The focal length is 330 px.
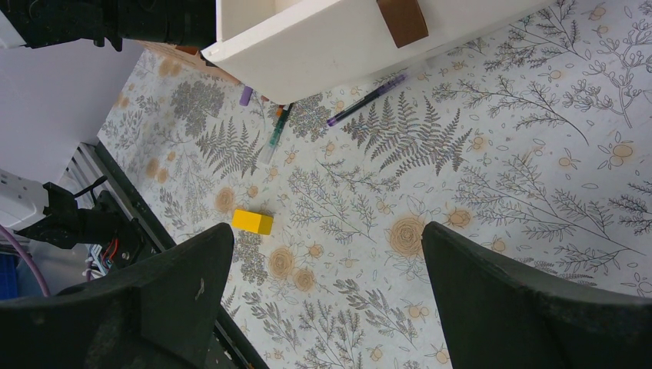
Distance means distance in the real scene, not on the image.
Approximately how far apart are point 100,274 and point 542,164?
73.8 centimetres

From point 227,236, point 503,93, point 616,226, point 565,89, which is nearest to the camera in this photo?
point 227,236

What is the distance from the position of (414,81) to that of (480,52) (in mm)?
76

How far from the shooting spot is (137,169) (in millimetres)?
649

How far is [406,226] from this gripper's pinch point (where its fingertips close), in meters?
0.23

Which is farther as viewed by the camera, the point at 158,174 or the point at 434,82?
the point at 158,174

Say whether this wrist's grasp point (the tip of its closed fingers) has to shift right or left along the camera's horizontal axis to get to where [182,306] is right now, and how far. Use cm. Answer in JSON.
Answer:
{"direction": "left", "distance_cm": 4.3}

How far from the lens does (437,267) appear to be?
0.13 meters

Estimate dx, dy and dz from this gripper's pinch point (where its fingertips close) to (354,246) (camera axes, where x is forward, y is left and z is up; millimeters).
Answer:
(240, -30, -50)

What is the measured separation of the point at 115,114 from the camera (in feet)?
2.44

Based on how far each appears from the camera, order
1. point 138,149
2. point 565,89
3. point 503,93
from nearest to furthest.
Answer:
point 565,89 < point 503,93 < point 138,149

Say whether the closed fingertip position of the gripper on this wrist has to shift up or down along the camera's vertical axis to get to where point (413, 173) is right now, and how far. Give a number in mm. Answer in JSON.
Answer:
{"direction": "up", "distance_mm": 35}

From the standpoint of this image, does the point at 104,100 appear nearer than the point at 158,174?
No

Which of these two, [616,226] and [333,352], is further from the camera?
[333,352]

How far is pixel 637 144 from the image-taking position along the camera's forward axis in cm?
28.1

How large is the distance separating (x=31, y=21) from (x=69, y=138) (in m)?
0.58

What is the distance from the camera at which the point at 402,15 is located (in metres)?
0.19

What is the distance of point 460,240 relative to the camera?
11.6 cm

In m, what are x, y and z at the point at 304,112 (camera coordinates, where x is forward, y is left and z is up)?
(0.470, 0.034, 0.107)

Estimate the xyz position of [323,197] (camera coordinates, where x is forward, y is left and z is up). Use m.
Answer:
(0.424, 0.007, -0.012)

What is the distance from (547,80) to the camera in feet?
1.07

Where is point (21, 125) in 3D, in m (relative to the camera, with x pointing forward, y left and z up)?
(0.702, 0.656, 0.134)

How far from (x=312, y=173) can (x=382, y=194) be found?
0.338ft

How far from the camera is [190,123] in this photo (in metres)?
0.60

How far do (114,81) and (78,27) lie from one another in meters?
0.54

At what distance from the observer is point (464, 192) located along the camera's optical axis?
34.2 cm

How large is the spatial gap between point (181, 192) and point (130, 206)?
14.5 centimetres
